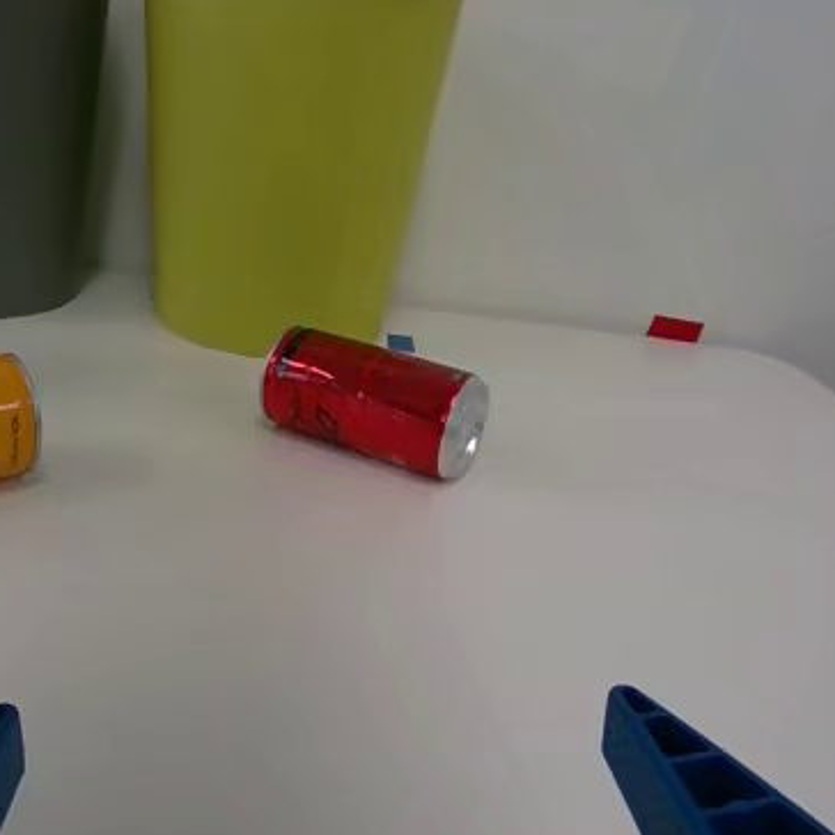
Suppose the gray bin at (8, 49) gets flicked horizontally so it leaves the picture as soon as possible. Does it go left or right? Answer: Left
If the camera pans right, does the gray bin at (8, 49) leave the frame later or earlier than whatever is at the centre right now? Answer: Earlier
